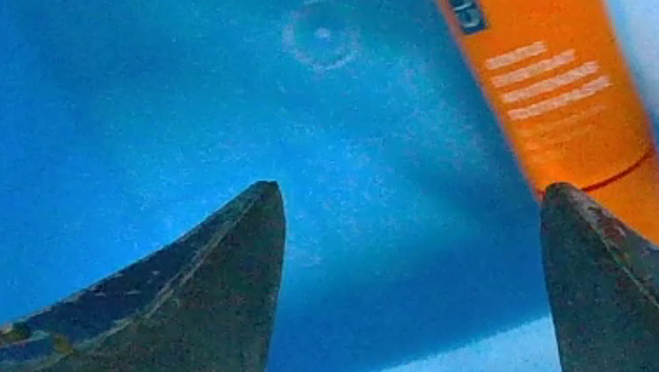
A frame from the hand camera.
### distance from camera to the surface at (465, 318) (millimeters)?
201

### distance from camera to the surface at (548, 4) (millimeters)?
145

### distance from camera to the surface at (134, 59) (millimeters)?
179

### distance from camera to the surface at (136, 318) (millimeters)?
86

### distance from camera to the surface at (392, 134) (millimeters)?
181

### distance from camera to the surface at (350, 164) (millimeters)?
185

